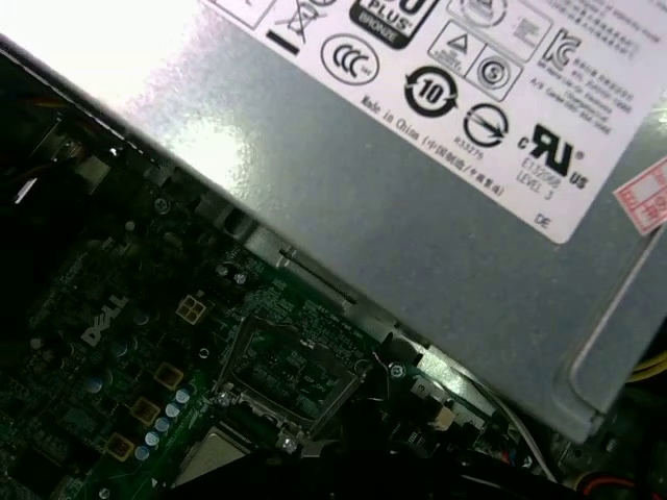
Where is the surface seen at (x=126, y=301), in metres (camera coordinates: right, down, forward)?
(-0.094, 0.021, 0.187)

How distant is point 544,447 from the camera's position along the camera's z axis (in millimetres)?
180

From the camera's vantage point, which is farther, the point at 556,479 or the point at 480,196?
the point at 556,479

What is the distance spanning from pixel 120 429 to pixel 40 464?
1.51 inches

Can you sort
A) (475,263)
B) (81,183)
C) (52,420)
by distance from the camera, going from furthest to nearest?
1. (52,420)
2. (81,183)
3. (475,263)

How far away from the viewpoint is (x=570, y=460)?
193 millimetres

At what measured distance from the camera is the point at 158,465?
0.595ft

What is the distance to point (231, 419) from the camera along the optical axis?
18.2 cm

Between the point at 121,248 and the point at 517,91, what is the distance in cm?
18.3

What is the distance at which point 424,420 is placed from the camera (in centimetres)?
18.0

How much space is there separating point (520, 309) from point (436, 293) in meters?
0.01

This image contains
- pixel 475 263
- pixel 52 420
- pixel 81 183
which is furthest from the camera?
pixel 52 420

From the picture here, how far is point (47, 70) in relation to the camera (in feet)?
0.17

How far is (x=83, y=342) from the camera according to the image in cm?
18.5

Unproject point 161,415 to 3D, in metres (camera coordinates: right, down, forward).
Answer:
(-0.075, 0.070, 0.179)

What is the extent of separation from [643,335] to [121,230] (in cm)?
19.5

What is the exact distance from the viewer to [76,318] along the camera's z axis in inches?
7.30

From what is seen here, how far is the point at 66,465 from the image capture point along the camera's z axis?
0.18 m

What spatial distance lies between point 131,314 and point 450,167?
0.18 metres

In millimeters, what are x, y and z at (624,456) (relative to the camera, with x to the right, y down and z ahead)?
(137, 95, 193)

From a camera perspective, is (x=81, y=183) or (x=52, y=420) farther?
(x=52, y=420)

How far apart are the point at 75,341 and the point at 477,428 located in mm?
187
